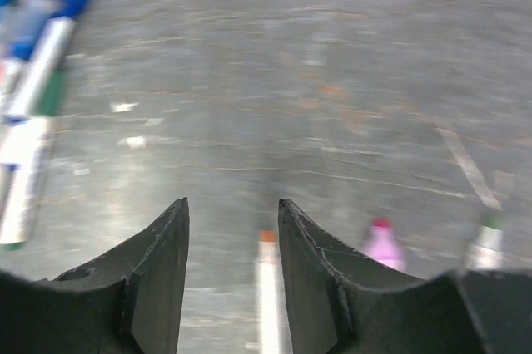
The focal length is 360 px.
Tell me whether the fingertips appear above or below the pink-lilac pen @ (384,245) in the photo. Above
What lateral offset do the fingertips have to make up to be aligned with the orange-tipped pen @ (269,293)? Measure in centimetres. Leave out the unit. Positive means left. -2.3
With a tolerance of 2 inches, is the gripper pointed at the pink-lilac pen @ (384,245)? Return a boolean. False
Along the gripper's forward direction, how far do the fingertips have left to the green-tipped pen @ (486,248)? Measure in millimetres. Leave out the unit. 25
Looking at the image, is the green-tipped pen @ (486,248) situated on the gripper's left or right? right
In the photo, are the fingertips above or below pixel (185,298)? Above
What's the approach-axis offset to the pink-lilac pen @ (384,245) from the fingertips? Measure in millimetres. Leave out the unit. 24
